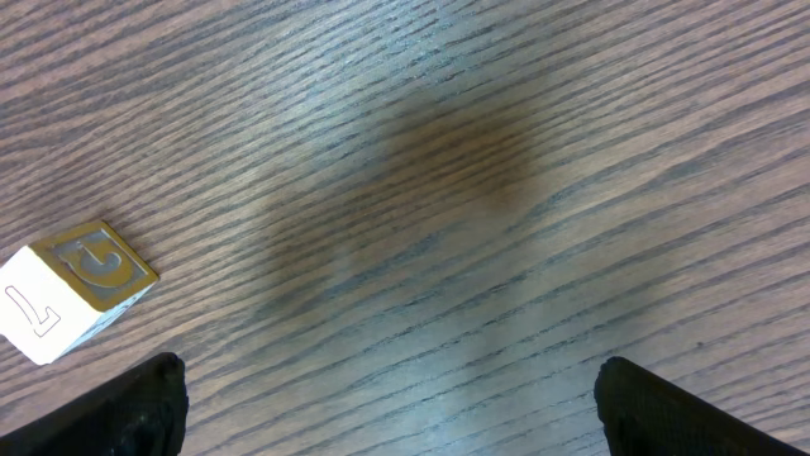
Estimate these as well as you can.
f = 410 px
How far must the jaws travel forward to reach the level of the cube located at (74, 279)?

3.2 centimeters

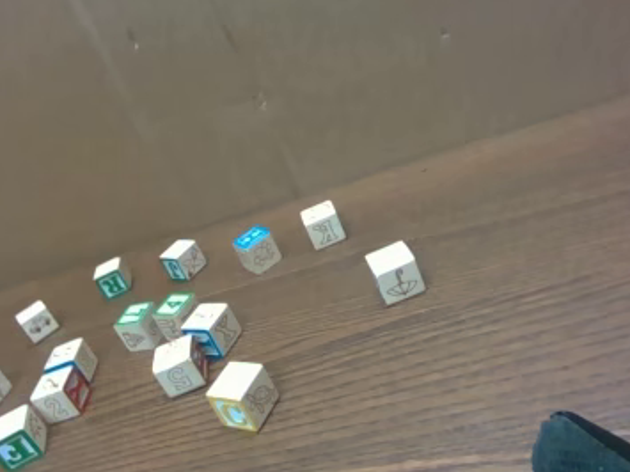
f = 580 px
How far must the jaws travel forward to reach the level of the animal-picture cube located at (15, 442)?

24.8 centimeters

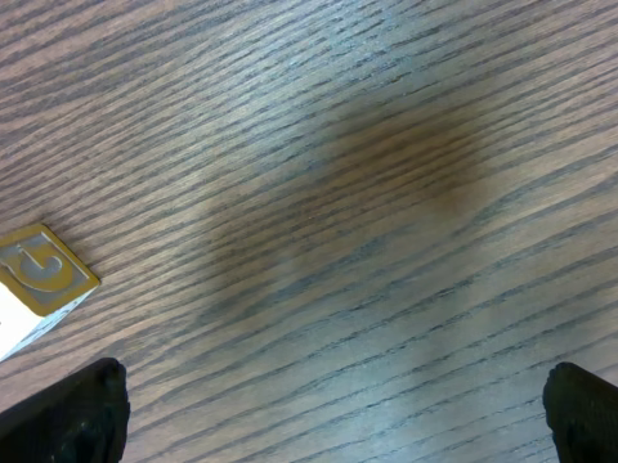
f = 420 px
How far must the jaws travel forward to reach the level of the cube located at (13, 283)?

3.2 centimeters

